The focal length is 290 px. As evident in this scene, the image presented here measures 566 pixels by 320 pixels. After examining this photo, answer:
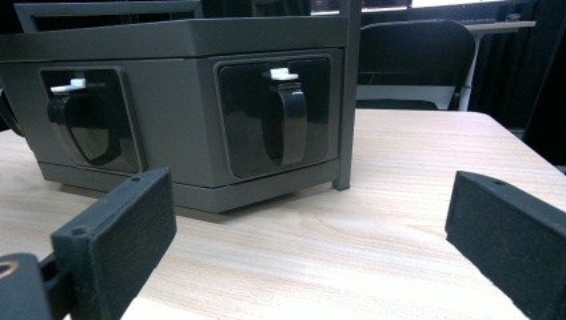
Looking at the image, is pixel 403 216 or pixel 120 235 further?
pixel 403 216

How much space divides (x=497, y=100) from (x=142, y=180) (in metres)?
2.485

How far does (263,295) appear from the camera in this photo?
0.544 ft

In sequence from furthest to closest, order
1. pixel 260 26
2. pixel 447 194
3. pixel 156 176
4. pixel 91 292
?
pixel 447 194
pixel 260 26
pixel 156 176
pixel 91 292

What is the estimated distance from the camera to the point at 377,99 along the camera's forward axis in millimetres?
1649

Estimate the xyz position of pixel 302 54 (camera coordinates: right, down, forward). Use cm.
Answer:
(1.4, -7.4, 20.2)

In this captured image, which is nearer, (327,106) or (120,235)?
(120,235)

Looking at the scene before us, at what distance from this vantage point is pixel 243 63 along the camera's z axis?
185 millimetres

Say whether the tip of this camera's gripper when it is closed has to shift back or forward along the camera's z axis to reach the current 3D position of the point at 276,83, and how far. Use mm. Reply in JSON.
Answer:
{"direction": "forward", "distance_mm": 77}

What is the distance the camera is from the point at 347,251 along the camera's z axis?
196 millimetres

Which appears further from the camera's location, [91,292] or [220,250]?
[220,250]

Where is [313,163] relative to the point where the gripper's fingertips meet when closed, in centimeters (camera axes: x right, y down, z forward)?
(1.6, -0.4, 12.8)

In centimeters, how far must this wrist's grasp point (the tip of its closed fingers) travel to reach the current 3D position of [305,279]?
9.1

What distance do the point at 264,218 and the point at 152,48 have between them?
0.146 meters

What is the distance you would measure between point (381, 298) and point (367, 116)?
0.393 meters

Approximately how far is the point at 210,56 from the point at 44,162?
232 millimetres

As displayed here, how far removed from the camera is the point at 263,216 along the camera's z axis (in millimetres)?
239

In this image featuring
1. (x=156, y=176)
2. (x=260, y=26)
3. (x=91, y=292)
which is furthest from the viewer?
(x=260, y=26)

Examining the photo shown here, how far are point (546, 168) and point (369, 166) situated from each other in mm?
176

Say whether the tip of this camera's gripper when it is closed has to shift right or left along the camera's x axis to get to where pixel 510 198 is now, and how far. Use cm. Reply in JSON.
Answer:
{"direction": "right", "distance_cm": 5.0}

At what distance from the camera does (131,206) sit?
0.067 meters

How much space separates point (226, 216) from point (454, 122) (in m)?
0.400

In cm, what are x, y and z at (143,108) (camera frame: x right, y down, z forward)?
(-10.0, -3.7, 20.9)

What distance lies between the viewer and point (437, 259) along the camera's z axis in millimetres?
185

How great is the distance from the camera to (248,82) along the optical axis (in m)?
0.190

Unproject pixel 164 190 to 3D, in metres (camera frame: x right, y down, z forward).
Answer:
(-0.034, 0.009, 0.083)

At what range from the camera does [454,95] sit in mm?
1147
